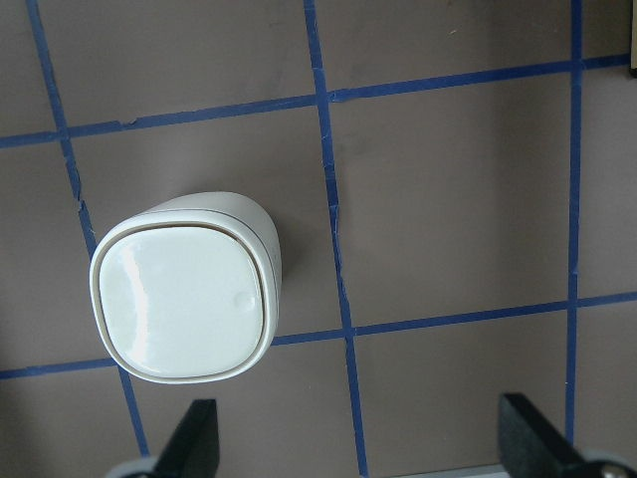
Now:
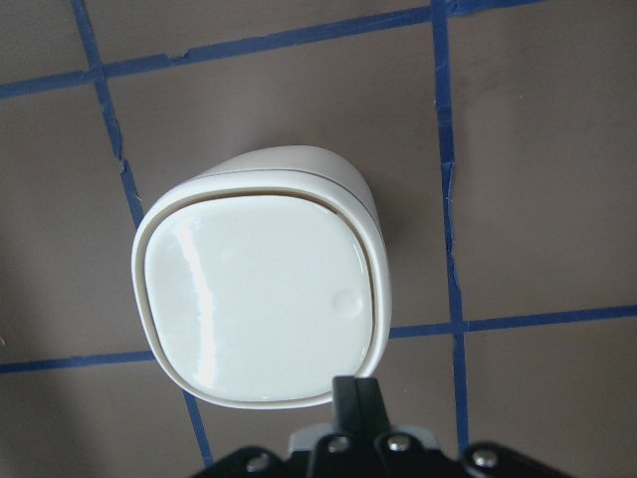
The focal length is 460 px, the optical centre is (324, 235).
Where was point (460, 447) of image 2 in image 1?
[356, 433]
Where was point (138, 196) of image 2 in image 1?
[92, 230]
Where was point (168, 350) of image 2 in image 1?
[114, 339]
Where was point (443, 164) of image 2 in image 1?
[330, 207]
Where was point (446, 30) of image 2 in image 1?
[327, 111]
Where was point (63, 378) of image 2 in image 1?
[19, 386]
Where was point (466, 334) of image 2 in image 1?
[355, 337]
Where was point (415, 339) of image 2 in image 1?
[316, 342]
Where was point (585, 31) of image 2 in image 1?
[424, 115]
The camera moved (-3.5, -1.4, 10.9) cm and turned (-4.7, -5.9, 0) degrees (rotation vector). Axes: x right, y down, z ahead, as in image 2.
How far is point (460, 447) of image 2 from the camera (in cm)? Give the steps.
Same point in image 1: (356, 433)
Lens distortion: small
Without the rotation = (356, 433) rotated by (4.7, 5.9, 0) degrees = (402, 392)
Shift in x = 402 - 460 = -58 px
Pixels from centre = 402 - 324 = 78 px
Depth = (focal length * move right - pixels from centre * move ahead) / shift = (460 * (-3.5) - 78 * 10.9) / (-58) = (-1610 - 850.2) / (-58) = -2460.2 / (-58) = 42.4 cm
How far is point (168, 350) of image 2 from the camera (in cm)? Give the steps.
Same point in image 1: (114, 339)
Lens distortion: small
Without the rotation = (114, 339) rotated by (4.7, 5.9, 0) degrees = (171, 297)
Shift in y = 297 - 350 = -53 px
Pixels from centre = 297 - 235 = 62 px
Depth = (focal length * move down - pixels from centre * move ahead) / shift = (460 * (-1.4) - 62 * 10.9) / (-53) = (-644 - 675.8) / (-53) = -1319.8 / (-53) = 24.9 cm
